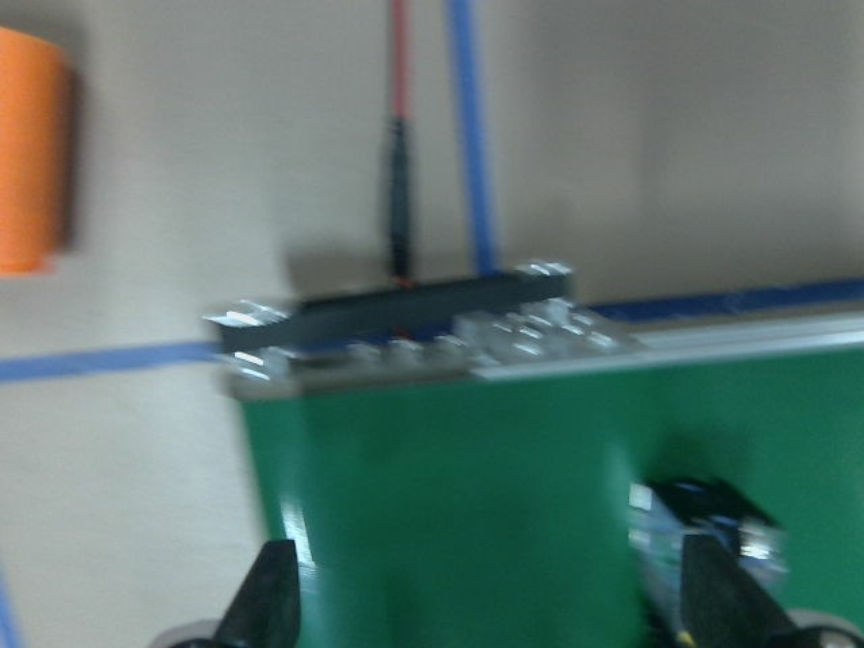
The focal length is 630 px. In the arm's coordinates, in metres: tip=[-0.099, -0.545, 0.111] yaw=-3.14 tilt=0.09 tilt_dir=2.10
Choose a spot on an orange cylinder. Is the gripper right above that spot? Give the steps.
Orange cylinder: pixel (34, 66)
Spot straight below the gripper: (466, 467)
Offset right in the picture: about -0.155 m
Offset up in the picture: about 0.141 m
Picture right, in the arm's axes = (cos(yaw), sin(yaw)) = (cos(-3.14), sin(-3.14)) = (-1.000, -0.002)
Picture up, in the arm's axes = (-sin(yaw), cos(yaw)) = (0.002, -1.000)
Move = offset right * picture right + offset up * picture up = -0.155 * (-1.000, -0.002) + 0.141 * (0.002, -1.000) = (0.155, -0.141) m
Goal = tip + move = (-0.099, -0.545) + (0.155, -0.141) = (0.056, -0.686) m
Distance to move = sqrt(0.155^2 + (-0.141)^2) = 0.210 m
Lined up (within 0.02 m)? 0.210 >= 0.02, so no
